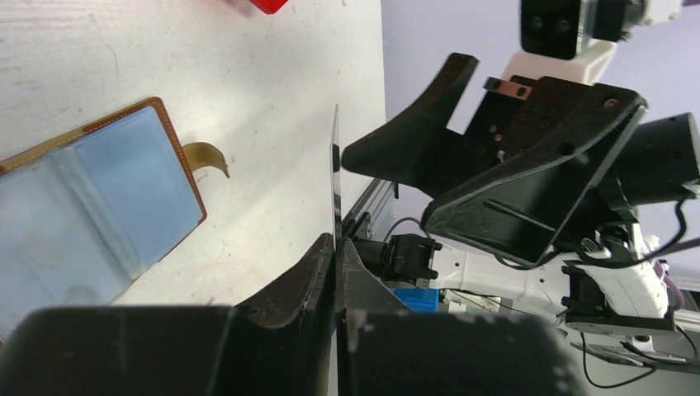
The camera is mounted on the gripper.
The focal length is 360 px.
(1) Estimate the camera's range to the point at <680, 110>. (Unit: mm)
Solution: 590
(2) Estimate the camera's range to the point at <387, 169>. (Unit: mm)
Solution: 244
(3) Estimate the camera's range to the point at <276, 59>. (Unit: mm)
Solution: 375
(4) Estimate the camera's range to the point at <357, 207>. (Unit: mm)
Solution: 656
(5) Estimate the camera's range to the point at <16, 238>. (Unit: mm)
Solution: 181
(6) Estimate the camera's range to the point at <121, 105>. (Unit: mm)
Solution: 225
